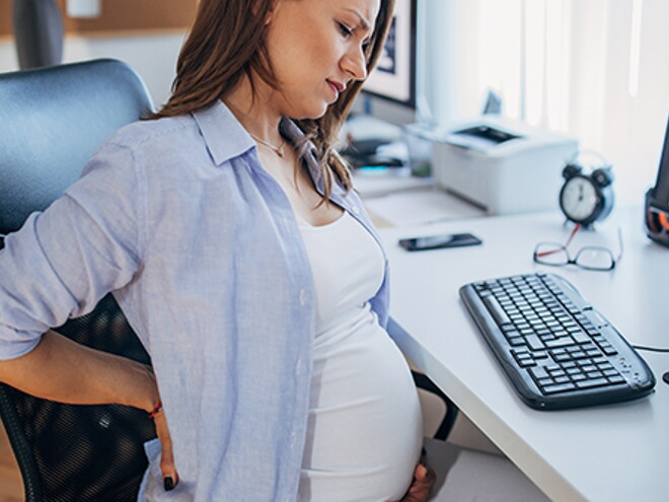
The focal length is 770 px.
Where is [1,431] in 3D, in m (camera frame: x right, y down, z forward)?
(-1.05, 0.57, 2.43)

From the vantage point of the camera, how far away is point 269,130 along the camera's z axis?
1.18 metres

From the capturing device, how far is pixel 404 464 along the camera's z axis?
112 cm

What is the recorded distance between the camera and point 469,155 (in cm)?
195

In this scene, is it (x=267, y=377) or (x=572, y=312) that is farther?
(x=572, y=312)

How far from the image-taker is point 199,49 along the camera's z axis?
103cm

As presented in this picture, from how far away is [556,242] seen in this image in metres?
1.61

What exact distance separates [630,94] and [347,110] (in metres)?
0.86

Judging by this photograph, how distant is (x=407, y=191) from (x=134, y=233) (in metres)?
1.39

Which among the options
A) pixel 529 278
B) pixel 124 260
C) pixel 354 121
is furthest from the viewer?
pixel 354 121

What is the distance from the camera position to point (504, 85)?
2344 millimetres

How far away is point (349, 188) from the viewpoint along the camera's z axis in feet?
4.26

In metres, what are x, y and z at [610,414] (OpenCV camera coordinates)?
(0.34, 0.20, 0.94)

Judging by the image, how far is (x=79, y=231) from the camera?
33.1 inches

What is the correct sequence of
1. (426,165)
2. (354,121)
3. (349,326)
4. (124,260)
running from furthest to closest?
(354,121) → (426,165) → (349,326) → (124,260)

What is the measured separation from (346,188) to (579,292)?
43 centimetres

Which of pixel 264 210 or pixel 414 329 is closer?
pixel 264 210

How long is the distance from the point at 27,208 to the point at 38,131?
0.13 meters

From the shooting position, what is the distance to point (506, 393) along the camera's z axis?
1.00 metres

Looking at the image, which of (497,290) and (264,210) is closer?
(264,210)

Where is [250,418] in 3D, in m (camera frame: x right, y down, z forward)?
(-0.10, 0.21, 0.96)

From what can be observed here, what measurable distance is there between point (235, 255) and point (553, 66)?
57.2 inches

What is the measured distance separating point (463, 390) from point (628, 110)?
1106mm
